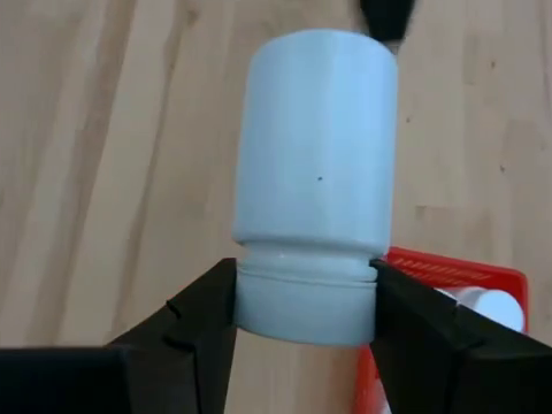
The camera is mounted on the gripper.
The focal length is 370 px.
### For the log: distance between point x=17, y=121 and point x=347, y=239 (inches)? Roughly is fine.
13 in

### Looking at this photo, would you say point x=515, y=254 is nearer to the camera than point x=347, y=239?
No

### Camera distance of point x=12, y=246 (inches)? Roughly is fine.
11 in

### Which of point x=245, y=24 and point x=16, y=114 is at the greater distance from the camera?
Point x=245, y=24

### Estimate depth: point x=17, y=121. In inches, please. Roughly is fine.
12 in

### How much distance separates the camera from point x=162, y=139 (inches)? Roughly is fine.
13 in

